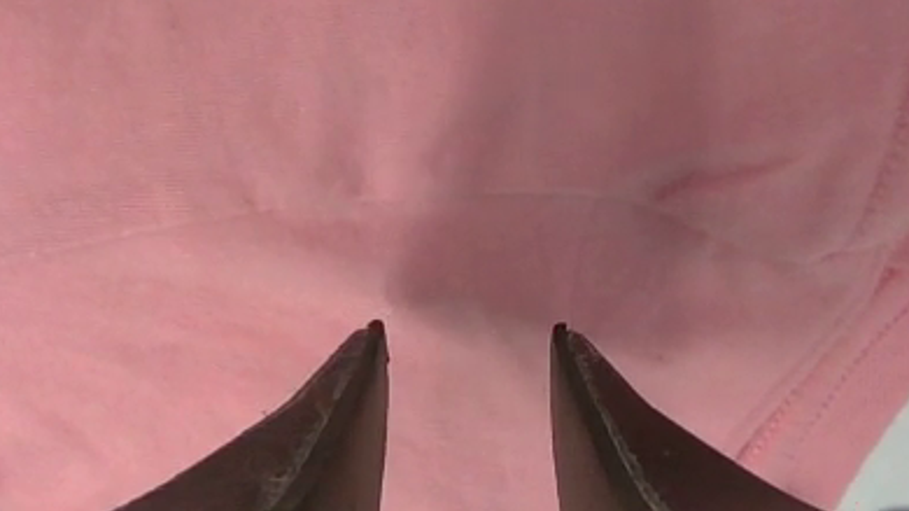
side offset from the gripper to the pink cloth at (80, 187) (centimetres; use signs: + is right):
-6.5
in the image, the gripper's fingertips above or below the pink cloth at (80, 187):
below
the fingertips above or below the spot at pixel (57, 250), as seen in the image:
below
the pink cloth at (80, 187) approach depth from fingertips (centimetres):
2.4
